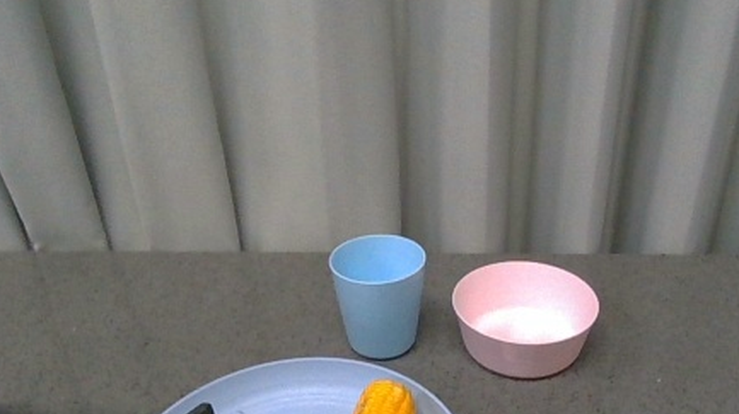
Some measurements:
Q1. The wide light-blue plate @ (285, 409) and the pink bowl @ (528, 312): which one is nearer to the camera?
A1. wide light-blue plate

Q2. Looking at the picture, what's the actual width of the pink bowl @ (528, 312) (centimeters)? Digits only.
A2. 11.2

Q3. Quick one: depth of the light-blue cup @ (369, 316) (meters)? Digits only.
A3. 0.534

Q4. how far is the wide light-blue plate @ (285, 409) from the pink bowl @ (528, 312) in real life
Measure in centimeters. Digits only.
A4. 23.0

